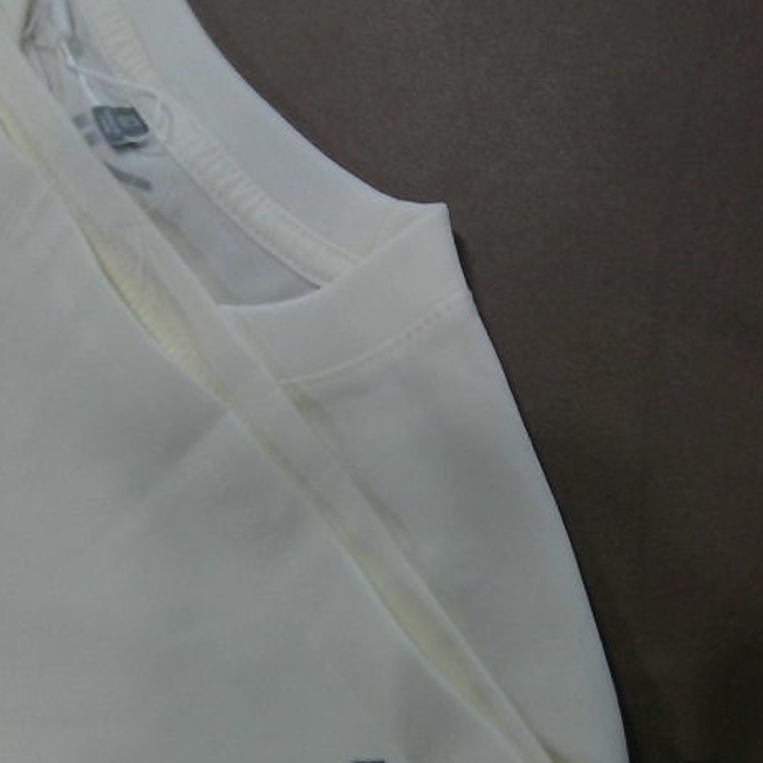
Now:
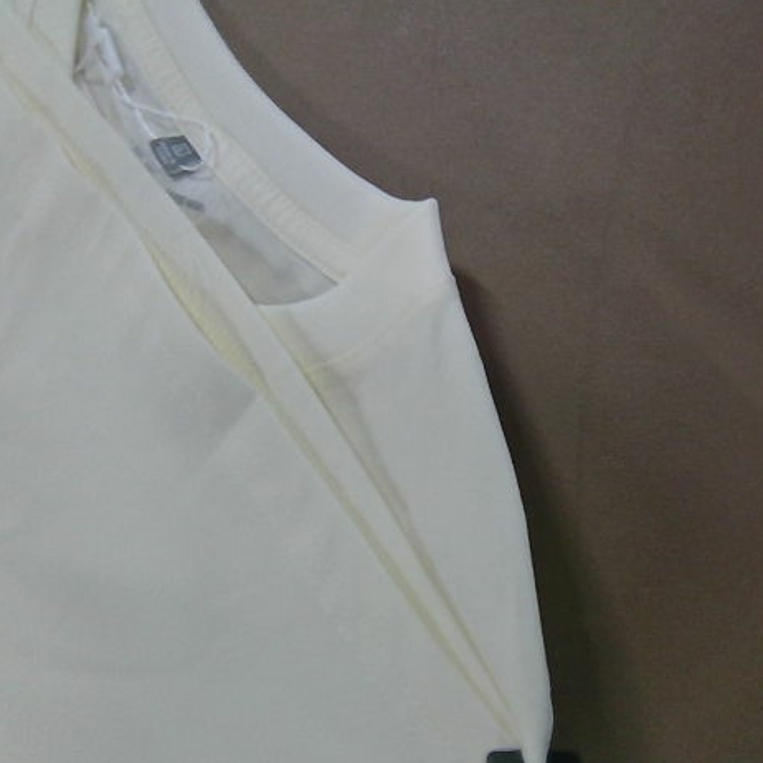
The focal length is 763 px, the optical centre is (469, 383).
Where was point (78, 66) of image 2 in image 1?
[27, 30]
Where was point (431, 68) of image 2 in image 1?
[428, 36]
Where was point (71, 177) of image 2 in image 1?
[5, 152]
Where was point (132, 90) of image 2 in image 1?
[80, 53]
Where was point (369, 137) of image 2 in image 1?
[352, 112]
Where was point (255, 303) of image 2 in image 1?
[217, 302]
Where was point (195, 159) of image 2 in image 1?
[143, 131]
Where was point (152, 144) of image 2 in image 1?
[95, 112]
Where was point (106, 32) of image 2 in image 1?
out of view
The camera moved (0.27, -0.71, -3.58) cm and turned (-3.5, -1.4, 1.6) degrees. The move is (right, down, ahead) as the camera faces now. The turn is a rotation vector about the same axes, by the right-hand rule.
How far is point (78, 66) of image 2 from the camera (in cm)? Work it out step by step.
Match in image 1: (27, 30)
Lens distortion: small
With the camera's turn undone = (27, 30) rotated by (3.5, 1.4, -1.6) degrees = (28, -10)
Parallax in y = -10 − 66 = -76 px
Pixels from centre = -10 − 383 = -393 px
Depth = (focal length × move down − pixels from centre × move ahead) ÷ parallax = (763 × (-0.71) − (-393) × (-3.58)) ÷ (-76) = (-541.73 − 1406.94) ÷ (-76) = -1948.67 ÷ (-76) = 25.6 cm
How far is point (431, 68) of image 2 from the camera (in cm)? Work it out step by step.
Match in image 1: (428, 36)
Lens distortion: small
With the camera's turn undone = (428, 36) rotated by (3.5, 1.4, -1.6) degrees = (435, -20)
Parallax in y = -20 − 68 = -88 px
Pixels from centre = -20 − 383 = -403 px
Depth = (focal length × move down − pixels from centre × move ahead) ÷ parallax = (763 × (-0.71) − (-403) × (-3.58)) ÷ (-88) = (-541.73 − 1442.74) ÷ (-88) = -1984.47 ÷ (-88) = 22.6 cm
